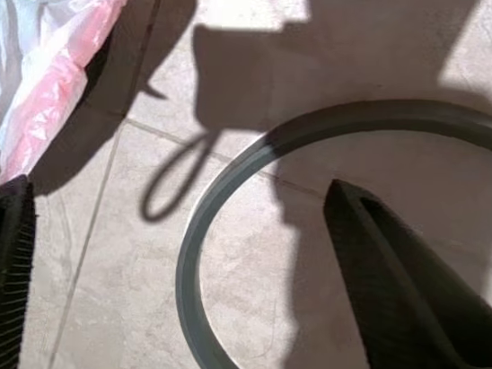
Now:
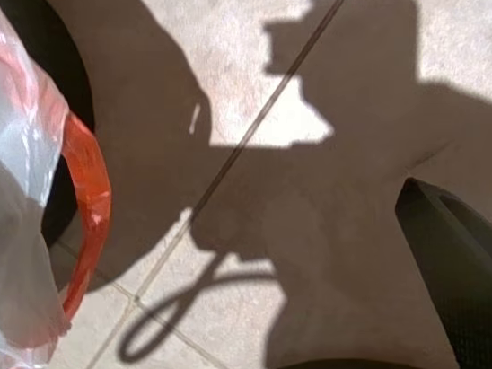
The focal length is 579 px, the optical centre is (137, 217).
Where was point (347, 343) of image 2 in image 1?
[309, 97]
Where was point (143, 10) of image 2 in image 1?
out of view
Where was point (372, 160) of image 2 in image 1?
out of view
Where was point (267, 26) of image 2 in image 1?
out of view
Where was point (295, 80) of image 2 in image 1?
out of view
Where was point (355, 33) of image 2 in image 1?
out of view
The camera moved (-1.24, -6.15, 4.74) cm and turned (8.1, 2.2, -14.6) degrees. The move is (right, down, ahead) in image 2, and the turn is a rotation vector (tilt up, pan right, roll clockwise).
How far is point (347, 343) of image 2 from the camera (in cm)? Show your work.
Same point in image 1: (309, 97)
Lens distortion: small
With the camera's turn undone = (309, 97) rotated by (-8.1, -2.2, 14.6) degrees = (297, 223)
Parallax in y = 223 − 343 = -120 px
Pixels from centre = 223 − 217 = 6 px
Depth = (focal length × move down − pixels from centre × move ahead) ÷ parallax = (579 × (-6.15) − 6 × 4.74) ÷ (-120) = (-3560.85 − 28.44) ÷ (-120) = -3589.29 ÷ (-120) = 29.9 cm
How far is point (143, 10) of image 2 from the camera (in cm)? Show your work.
Same point in image 1: out of view, so can't triangulate
Estimated depth ≈ 29.8 cm
